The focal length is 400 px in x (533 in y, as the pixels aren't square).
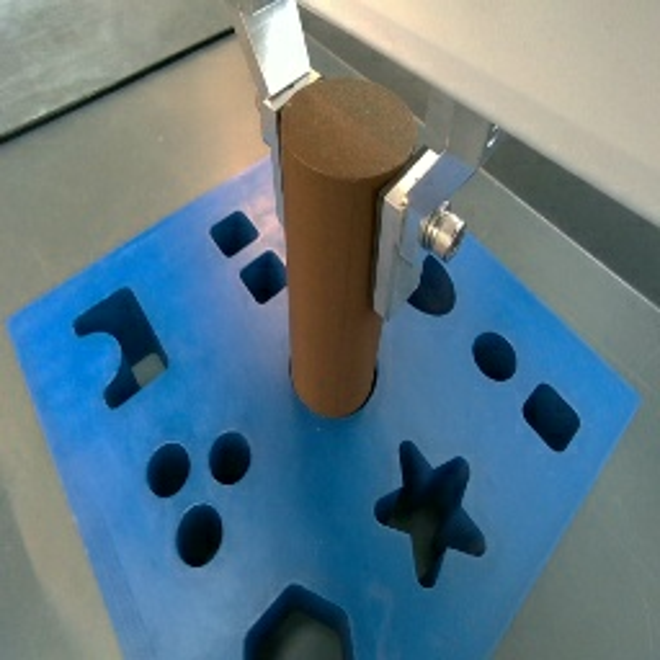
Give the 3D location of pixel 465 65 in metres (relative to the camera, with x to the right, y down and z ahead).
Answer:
(0.027, -0.038, 0.077)

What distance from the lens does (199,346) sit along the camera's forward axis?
0.662ft

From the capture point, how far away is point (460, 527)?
0.176 metres

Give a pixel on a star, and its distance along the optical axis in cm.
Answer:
(429, 506), 21.3 cm

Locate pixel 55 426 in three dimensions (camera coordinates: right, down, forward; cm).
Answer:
(-12.1, 3.3, 18.0)

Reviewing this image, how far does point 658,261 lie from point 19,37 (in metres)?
0.526

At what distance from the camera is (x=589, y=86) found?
0.064 meters

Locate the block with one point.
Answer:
(545,516)

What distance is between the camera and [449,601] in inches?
6.09

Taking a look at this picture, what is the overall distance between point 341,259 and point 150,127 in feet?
1.035

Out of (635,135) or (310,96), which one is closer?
(635,135)

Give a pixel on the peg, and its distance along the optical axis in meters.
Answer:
(331, 259), 0.124 meters

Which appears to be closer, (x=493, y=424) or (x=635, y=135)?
(x=635, y=135)

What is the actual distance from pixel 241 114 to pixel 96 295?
22.0 cm

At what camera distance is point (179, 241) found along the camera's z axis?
0.234 meters

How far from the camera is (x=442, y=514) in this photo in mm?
204

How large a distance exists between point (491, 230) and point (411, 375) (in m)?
0.170

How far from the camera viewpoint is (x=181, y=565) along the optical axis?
15.7cm

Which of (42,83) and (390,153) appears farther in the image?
(42,83)

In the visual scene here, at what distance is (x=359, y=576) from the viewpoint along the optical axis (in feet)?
0.517
